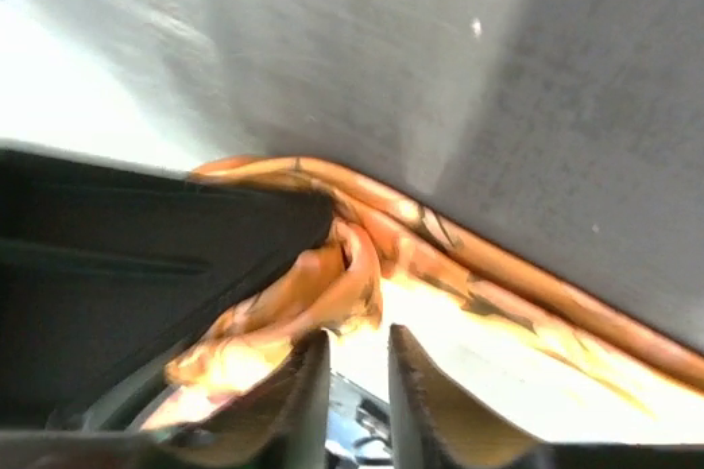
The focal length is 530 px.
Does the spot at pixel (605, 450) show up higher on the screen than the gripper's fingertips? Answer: no
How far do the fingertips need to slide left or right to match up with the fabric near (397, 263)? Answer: 10 millimetres to the right
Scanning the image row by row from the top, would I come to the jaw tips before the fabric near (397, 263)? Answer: no
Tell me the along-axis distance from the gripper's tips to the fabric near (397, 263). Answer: about 8 millimetres
